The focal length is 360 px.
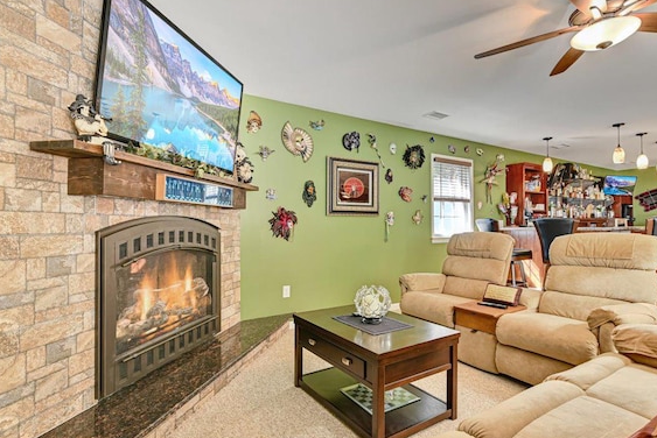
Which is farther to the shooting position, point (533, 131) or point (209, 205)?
point (533, 131)

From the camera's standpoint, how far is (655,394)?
1.44 metres

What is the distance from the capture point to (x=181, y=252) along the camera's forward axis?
2773 millimetres

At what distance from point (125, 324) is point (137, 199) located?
771mm

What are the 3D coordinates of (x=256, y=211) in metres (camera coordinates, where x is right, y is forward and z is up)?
(-0.78, 3.90, 0.08)

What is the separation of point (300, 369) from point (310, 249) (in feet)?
6.02

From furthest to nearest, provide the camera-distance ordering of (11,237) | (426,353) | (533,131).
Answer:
(533,131)
(426,353)
(11,237)

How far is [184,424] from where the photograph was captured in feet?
6.87

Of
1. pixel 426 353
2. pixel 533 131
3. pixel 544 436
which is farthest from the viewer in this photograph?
pixel 533 131

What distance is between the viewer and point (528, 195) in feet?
22.4

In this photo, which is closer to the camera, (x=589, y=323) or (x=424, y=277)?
(x=589, y=323)

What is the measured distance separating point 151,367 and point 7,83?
1.76 m

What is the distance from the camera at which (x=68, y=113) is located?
1891 mm

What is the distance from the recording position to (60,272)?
5.99ft

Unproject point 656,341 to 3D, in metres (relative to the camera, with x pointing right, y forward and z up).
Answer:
(1.59, 1.72, -0.60)

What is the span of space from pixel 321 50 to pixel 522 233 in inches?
157

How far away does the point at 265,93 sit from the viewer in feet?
12.6

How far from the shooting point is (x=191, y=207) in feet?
9.51

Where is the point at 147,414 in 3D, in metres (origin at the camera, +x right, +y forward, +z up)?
(-0.95, 1.91, -1.03)

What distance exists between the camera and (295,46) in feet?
9.21

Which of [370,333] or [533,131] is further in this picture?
[533,131]

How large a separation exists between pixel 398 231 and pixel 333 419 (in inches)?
127

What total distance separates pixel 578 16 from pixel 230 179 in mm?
2689
